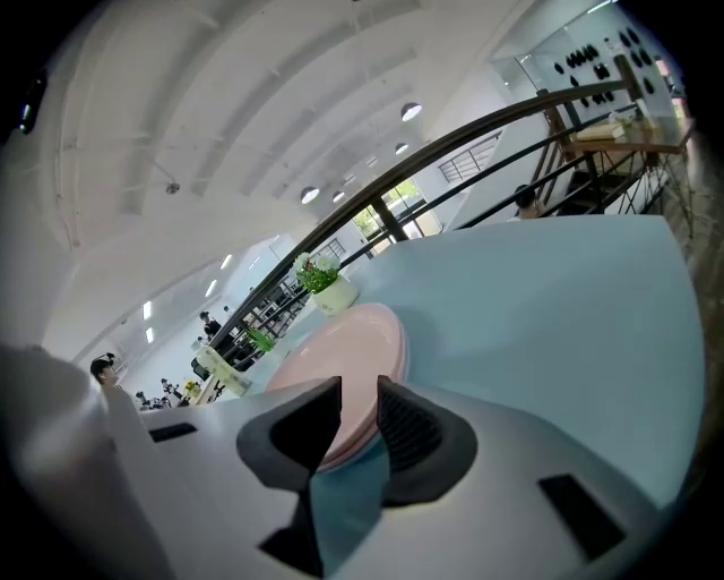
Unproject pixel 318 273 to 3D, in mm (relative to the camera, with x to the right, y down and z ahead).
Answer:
(-107, -48, 420)

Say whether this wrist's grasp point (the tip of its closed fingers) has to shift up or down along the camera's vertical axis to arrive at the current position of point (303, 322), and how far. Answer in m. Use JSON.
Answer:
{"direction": "down", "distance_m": 0.053}

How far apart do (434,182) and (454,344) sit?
6142 millimetres

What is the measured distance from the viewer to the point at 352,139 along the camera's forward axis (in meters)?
3.663

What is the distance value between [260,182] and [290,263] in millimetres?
4122

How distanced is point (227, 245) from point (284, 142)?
2480mm

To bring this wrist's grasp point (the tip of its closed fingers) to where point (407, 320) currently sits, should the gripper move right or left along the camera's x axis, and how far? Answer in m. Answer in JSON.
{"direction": "right", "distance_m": 0.078}

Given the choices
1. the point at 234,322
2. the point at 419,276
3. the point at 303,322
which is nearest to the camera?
the point at 419,276

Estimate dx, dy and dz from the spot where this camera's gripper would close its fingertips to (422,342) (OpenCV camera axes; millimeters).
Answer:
(83, 9, 94)

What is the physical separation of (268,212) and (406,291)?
4.864 meters

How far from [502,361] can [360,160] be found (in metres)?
5.816

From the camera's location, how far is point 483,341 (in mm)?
146

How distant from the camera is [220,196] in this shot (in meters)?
2.687

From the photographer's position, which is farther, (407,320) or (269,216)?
(269,216)

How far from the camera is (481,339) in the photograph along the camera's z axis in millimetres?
150

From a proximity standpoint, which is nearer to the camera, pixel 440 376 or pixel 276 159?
pixel 440 376

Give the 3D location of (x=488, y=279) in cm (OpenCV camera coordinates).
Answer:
(17.6, -1.9, 20.5)

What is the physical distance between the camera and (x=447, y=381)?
0.141m

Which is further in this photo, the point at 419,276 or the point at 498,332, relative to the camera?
the point at 419,276

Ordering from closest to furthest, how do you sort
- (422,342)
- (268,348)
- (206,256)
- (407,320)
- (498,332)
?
1. (498,332)
2. (422,342)
3. (407,320)
4. (268,348)
5. (206,256)

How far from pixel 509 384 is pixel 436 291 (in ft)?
0.595

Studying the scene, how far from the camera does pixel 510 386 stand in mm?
98

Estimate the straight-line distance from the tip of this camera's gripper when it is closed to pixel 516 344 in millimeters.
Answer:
147

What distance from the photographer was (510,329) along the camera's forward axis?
134 mm

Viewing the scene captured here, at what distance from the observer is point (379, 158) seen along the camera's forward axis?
4.420 m

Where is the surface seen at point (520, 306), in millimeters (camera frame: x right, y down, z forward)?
(168, 14, 142)

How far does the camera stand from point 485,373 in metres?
0.121
